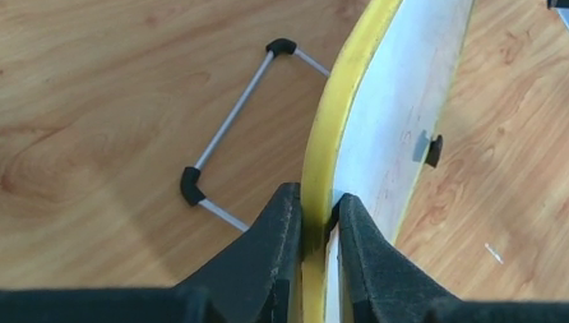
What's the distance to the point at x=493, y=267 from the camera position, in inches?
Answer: Its depth is about 19.2 inches.
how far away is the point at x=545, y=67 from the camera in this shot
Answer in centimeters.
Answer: About 64.6 centimeters.
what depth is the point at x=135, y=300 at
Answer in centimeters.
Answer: About 3.5 centimeters.
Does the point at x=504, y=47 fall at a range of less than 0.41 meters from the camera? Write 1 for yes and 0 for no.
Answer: 0
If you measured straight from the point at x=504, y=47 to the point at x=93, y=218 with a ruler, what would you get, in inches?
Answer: 19.2 inches or so.
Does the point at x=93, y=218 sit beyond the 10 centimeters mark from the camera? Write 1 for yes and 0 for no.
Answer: 1
